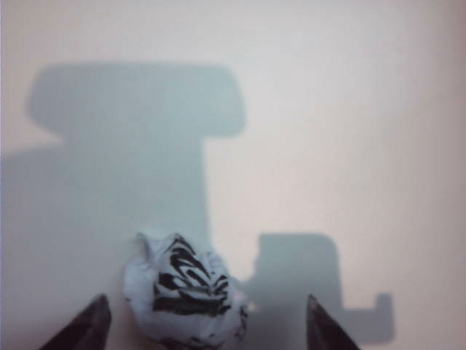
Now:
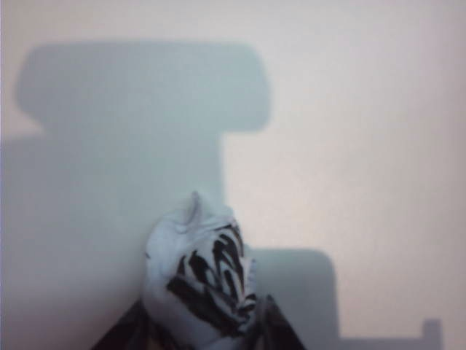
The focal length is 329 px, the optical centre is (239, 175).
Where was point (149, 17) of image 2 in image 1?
[142, 45]
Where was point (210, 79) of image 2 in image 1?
[193, 95]
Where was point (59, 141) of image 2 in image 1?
[66, 148]
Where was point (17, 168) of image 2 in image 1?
[30, 171]
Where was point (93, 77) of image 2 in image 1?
[95, 94]
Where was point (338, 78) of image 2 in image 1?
[298, 93]
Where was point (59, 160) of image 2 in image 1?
[66, 164]
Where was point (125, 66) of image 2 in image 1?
[122, 85]
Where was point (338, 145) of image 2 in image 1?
[300, 148]
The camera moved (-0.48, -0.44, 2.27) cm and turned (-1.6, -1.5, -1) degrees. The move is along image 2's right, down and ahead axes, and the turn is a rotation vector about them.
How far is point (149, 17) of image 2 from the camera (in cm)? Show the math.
Same point in image 1: (142, 45)
Lens distortion: small
Without the rotation = (142, 45) rotated by (1.6, 1.5, 1) degrees = (153, 34)
Parallax in y = 34 - 17 = 17 px
Pixels from centre = 34 - 175 = -141 px
Depth = (focal length * move down - pixels from centre * move ahead) / parallax = (329 * (-0.44) - (-141) * 2.27) / 17 = (-144.76 - (-320.07)) / 17 = 175.31 / 17 = 10.3 cm
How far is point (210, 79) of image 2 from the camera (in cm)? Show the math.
Same point in image 1: (193, 95)
Lens distortion: small
Without the rotation = (193, 95) rotated by (1.6, 1.5, 1) degrees = (203, 85)
Parallax in x = 203 - 210 = -7 px, too small to triangulate
Depth ~ 11.2 cm
